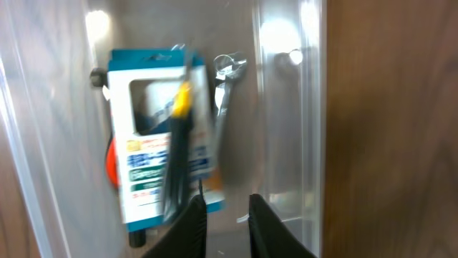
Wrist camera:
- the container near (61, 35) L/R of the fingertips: Left.
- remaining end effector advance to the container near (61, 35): 15.3cm.
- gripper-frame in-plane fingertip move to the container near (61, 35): Left by 15.2cm, up by 6.1cm.
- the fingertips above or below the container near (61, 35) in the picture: Below.
